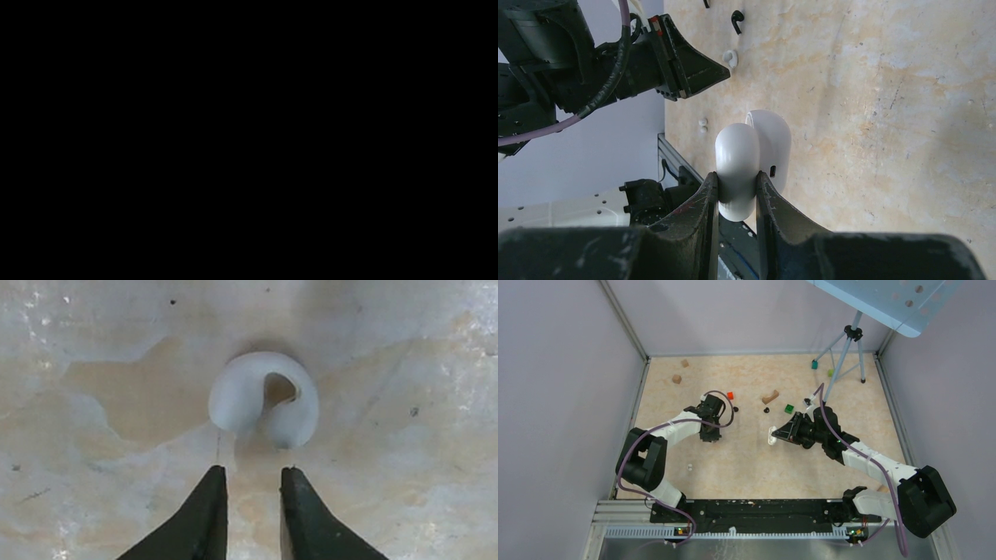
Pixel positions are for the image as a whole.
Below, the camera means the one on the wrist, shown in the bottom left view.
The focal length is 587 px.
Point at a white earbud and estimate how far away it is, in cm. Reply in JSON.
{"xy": [254, 401], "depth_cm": 14.9}
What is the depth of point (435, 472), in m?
0.162
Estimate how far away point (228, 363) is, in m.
0.146
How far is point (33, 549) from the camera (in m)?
0.180
